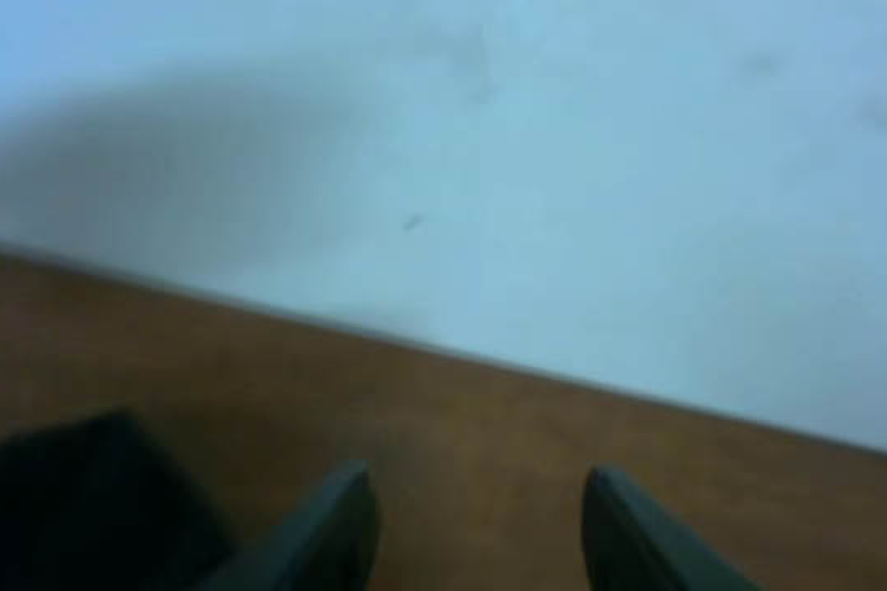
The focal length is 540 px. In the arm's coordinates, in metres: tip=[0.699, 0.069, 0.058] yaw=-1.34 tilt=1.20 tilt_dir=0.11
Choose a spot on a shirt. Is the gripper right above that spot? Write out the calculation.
Shirt: pixel (68, 509)
Spot straight below the gripper: (407, 581)
Offset right in the image: about -0.086 m
Offset up in the image: about 0.011 m
Image right, in the arm's axes = (cos(yaw), sin(yaw)) = (cos(-1.34), sin(-1.34)) = (0.229, -0.973)
Image up, in the arm's axes = (-sin(yaw), cos(yaw)) = (0.973, 0.229)
Move = offset right * image right + offset up * image up = -0.086 * (0.229, -0.973) + 0.011 * (0.973, 0.229) = (-0.009, 0.086) m
Goal = tip + move = (0.699, 0.069) + (-0.009, 0.086) = (0.690, 0.155) m
Distance to move = sqrt((-0.009)^2 + 0.086^2) = 0.086 m
Lined up (within 0.02 m)? 0.086 >= 0.02, so no
